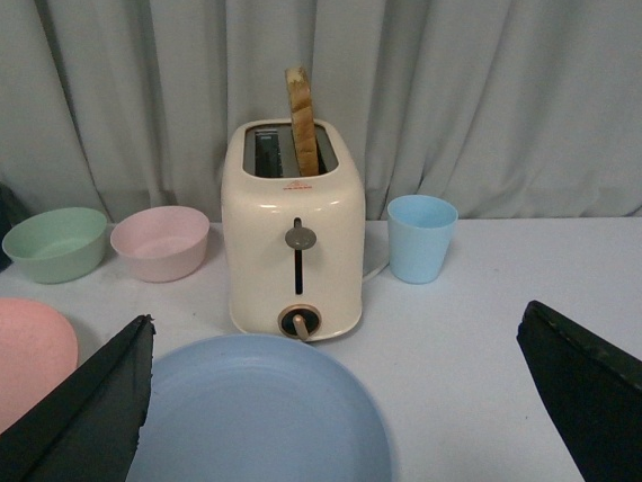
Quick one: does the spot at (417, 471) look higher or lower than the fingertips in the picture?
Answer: lower
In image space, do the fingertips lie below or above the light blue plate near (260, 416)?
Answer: above
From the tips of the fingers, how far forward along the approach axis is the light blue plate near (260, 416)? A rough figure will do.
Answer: 16 cm
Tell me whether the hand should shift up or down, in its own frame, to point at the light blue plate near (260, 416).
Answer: down
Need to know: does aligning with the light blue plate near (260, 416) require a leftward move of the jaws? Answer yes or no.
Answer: yes
